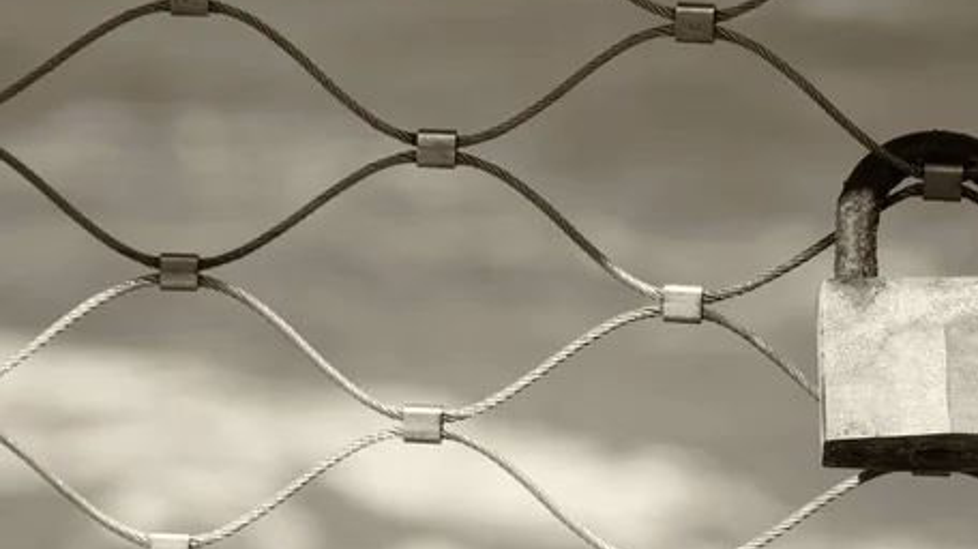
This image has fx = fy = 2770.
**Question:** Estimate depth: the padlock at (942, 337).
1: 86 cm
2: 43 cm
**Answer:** 2

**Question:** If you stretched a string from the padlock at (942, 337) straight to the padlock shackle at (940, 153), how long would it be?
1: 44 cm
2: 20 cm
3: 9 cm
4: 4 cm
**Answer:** 4

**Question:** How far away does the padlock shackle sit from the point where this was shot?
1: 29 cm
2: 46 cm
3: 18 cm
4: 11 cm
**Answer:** 2

